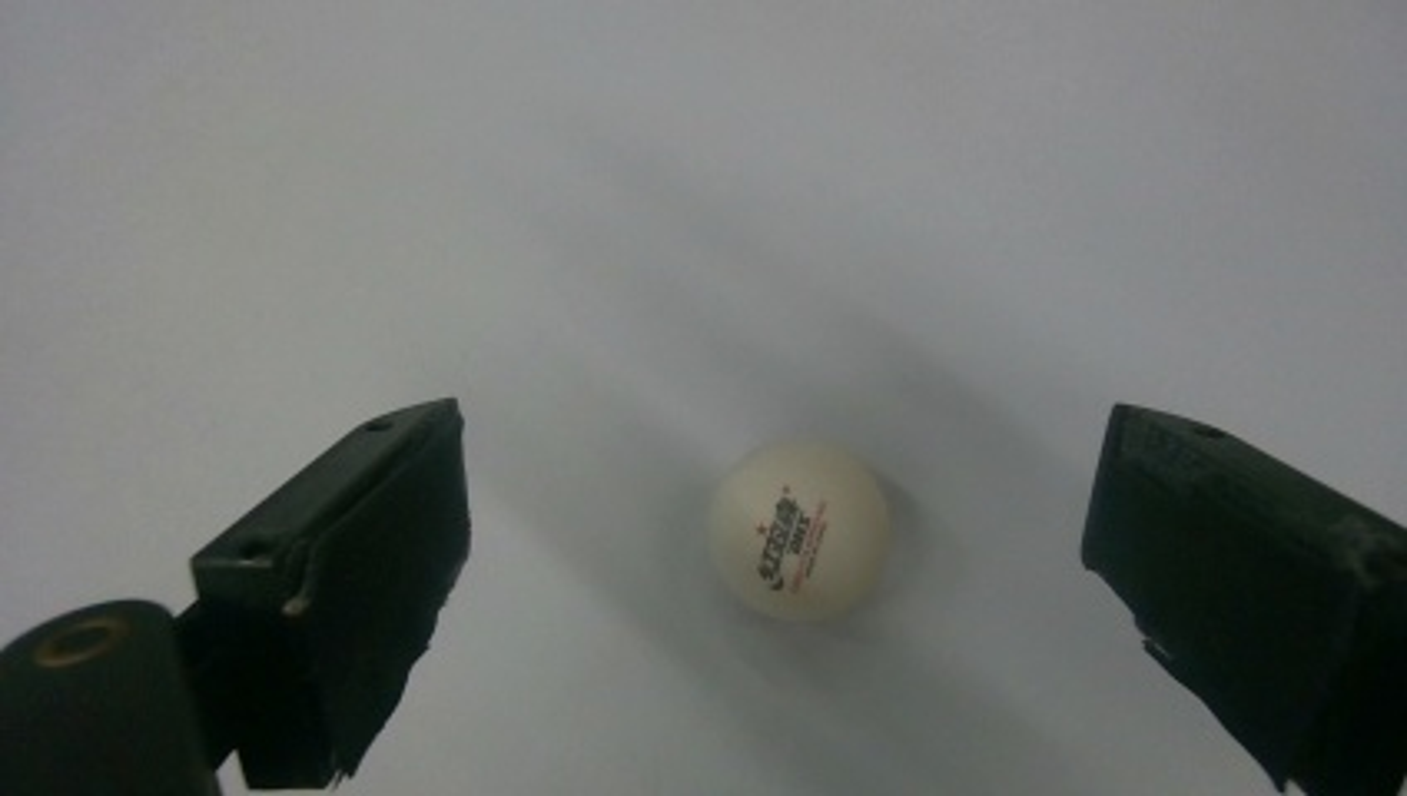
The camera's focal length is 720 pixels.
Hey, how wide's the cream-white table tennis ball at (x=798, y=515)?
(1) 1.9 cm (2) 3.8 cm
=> 2
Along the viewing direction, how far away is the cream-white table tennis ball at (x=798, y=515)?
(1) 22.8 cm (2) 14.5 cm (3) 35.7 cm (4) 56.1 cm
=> 2
